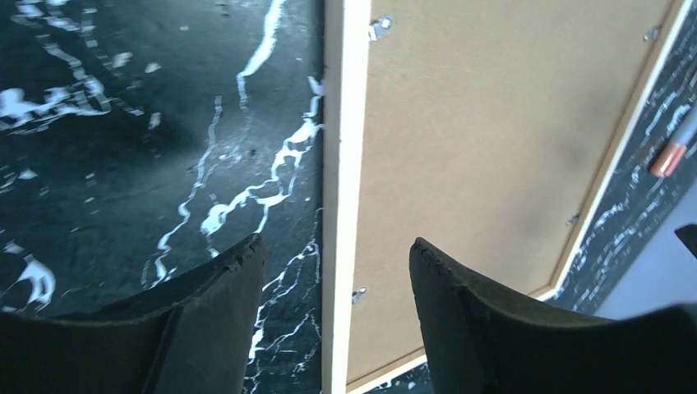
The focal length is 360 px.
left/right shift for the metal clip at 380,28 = 23 mm right
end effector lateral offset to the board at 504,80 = 116 mm right
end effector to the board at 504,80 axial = 142 mm
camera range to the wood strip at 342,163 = 206 mm
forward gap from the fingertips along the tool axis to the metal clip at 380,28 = 108 mm
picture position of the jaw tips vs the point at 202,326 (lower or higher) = higher
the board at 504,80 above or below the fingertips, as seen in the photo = above
